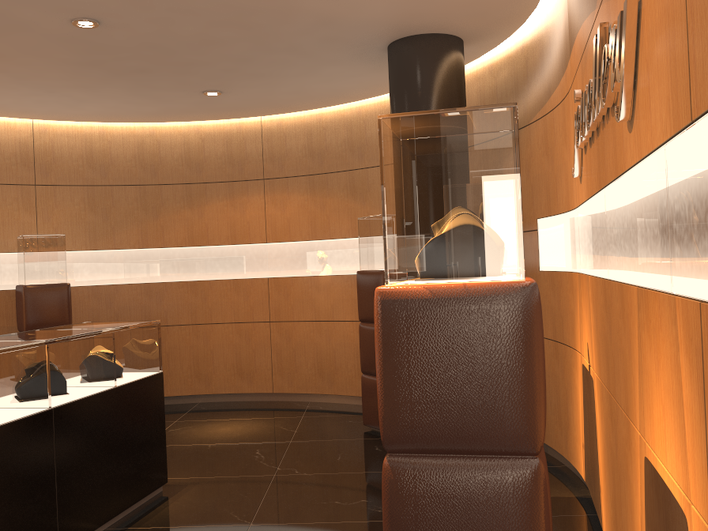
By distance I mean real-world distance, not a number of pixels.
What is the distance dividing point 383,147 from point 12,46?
4333mm

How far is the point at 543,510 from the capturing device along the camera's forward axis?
76.3 inches

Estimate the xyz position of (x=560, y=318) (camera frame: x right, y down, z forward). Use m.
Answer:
(1.48, 0.38, 5.02)

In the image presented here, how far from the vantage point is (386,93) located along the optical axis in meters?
7.24

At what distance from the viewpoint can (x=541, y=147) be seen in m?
5.27

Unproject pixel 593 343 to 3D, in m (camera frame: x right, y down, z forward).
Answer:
(1.27, 0.41, 3.73)

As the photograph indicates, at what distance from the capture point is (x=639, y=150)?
2214 mm

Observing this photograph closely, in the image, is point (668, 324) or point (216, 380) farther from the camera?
point (216, 380)

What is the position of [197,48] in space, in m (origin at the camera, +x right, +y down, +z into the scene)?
(-1.23, -1.70, 5.48)

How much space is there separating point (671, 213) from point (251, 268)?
21.9 ft

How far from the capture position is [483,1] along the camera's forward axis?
4766 millimetres

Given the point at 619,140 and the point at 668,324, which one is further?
the point at 619,140

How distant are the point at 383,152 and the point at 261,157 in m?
6.29

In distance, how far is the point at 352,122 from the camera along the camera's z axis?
303 inches

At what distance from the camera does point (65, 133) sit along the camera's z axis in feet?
26.0

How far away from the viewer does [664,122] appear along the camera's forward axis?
6.09ft

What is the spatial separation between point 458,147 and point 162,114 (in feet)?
20.8

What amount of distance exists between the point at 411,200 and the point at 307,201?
6018mm

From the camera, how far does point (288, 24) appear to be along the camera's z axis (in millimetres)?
5040

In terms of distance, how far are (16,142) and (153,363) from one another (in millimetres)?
4121

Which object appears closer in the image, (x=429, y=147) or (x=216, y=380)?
(x=429, y=147)

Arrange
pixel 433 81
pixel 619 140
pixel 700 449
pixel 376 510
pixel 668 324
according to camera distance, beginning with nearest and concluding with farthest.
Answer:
pixel 700 449 < pixel 668 324 < pixel 619 140 < pixel 376 510 < pixel 433 81

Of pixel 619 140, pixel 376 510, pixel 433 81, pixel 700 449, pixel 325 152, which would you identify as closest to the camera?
pixel 700 449
